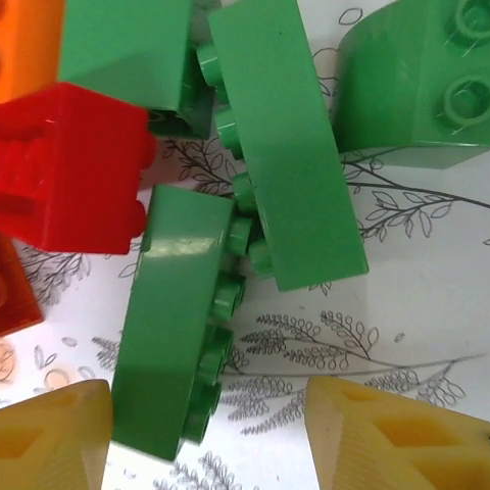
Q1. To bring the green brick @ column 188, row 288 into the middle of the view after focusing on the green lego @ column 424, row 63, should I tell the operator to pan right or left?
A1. left

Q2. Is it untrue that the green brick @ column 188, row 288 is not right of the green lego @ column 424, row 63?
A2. no

